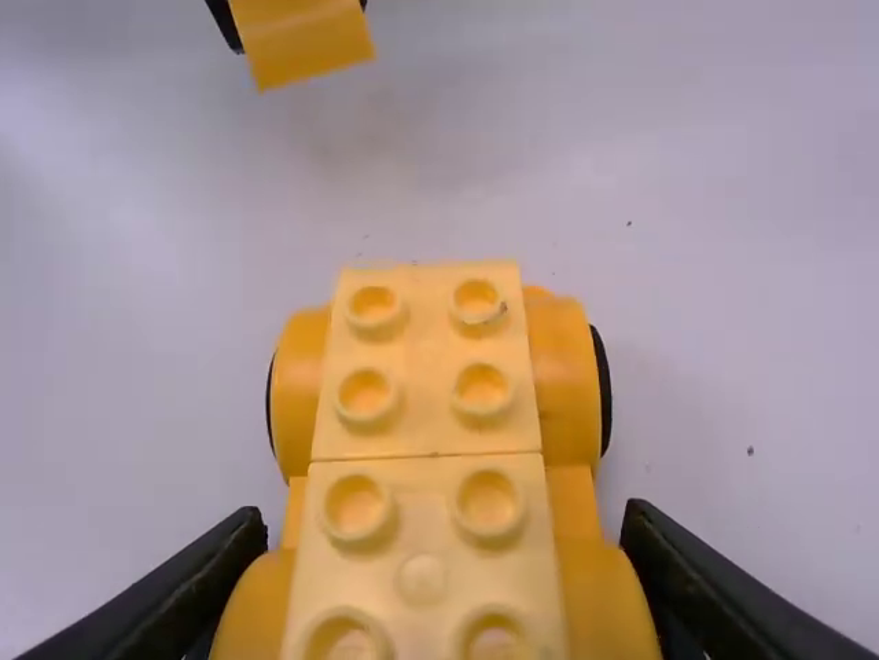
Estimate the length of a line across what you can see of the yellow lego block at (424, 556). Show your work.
Actual size ≈ 3.2 cm
Opposite edges: (298, 556), (555, 556)
Size in the image = 555 - 298 = 257 px
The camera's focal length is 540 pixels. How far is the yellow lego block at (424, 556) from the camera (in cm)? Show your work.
Depth = focal length * actual size / size in the image = 540 * 3.2 / 257 = 6.7 cm
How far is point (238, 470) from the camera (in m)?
0.119
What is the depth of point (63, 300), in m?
0.156
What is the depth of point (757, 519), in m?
0.103
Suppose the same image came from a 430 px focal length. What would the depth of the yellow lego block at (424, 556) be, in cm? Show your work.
Depth = focal length * actual size / size in the image = 430 * 3.2 / 257 = 5.4 cm
